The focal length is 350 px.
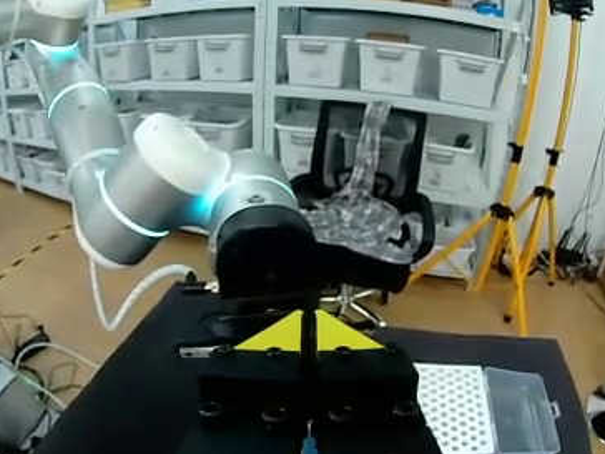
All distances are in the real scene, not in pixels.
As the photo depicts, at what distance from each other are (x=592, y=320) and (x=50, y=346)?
109.86 inches

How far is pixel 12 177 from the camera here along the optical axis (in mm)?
2516

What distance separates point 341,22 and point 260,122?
2.456ft

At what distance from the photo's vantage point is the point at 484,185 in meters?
1.657

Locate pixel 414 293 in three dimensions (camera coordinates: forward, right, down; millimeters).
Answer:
(1778, 590, 362)

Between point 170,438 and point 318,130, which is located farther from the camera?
point 318,130

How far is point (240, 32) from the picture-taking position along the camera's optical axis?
184.3 cm

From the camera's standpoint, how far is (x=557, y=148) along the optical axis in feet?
4.375

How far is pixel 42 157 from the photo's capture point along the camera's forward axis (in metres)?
2.288

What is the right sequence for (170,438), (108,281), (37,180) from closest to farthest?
1. (170,438)
2. (108,281)
3. (37,180)

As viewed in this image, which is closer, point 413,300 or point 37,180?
point 413,300

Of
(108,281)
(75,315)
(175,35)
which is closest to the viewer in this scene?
(75,315)

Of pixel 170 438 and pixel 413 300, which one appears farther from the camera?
pixel 413 300

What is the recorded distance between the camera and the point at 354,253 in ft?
3.907

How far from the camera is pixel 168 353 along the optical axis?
18.20 inches

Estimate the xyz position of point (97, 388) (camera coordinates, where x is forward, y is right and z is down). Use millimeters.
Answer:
(384, -278, 228)

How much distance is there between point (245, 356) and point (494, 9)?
1648 millimetres

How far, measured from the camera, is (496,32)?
1.466 metres

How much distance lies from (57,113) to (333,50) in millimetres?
1261

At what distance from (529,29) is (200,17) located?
1858mm

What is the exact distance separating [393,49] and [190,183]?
128.1cm

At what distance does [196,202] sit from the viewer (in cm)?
33.7

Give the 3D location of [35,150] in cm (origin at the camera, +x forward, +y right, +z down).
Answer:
(241.1, -238.9, -60.0)
